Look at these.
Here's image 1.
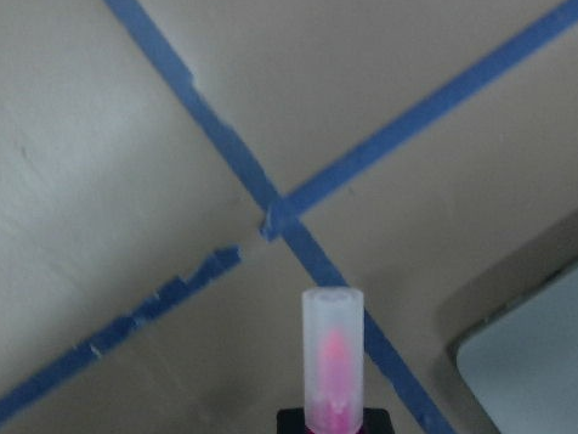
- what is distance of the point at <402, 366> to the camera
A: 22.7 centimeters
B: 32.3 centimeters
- A
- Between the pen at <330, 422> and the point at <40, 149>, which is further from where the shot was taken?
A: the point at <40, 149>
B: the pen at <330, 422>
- A
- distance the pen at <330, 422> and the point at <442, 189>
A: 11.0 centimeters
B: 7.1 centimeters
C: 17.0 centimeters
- A
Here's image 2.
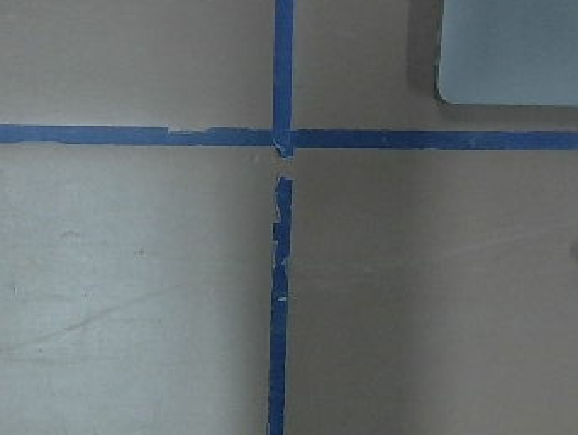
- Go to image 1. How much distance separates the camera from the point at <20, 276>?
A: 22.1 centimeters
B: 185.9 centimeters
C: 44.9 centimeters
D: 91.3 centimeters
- A
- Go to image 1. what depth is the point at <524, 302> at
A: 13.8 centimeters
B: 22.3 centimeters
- B
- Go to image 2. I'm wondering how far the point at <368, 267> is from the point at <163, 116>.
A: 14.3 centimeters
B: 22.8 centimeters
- A
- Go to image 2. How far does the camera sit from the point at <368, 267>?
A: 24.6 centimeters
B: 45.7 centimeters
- B
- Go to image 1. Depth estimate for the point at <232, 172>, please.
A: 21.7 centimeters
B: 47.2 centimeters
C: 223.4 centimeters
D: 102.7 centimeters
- A
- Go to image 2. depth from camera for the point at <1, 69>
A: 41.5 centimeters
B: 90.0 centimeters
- A
